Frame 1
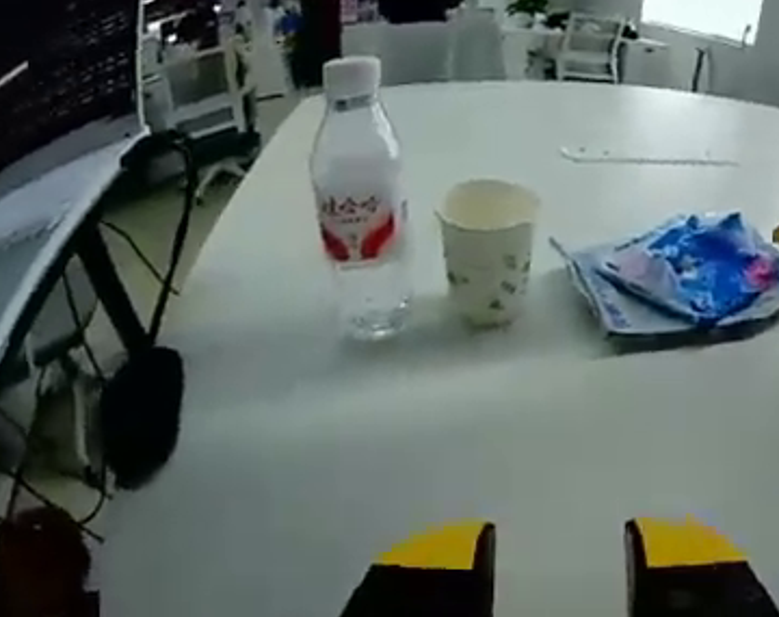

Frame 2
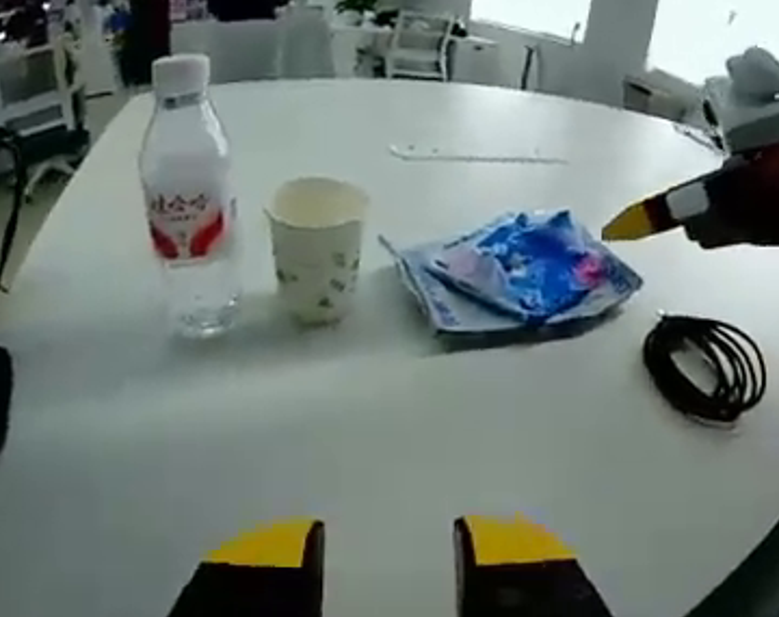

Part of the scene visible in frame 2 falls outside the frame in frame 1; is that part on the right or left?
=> Right.
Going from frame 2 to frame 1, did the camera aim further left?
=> Yes.
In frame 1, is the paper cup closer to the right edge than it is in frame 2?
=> Yes.
